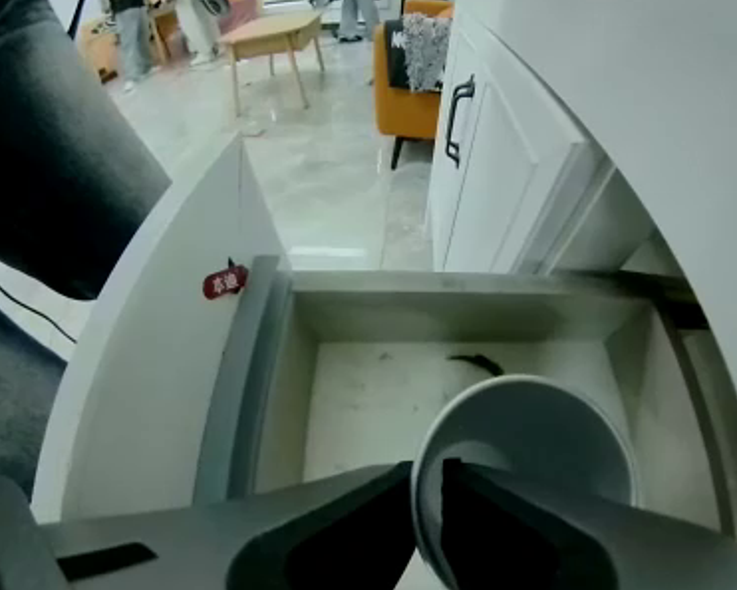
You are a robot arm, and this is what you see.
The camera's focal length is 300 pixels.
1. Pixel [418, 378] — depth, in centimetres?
Approximately 18.4 cm.
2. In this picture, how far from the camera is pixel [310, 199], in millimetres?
Roughly 1125 mm.
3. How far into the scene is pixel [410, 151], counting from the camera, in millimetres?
About 1274 mm from the camera.
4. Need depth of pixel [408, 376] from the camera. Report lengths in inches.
Looks like 7.3 in.
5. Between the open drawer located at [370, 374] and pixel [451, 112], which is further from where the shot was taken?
Pixel [451, 112] is more distant.
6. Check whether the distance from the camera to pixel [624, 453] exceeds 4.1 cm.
yes
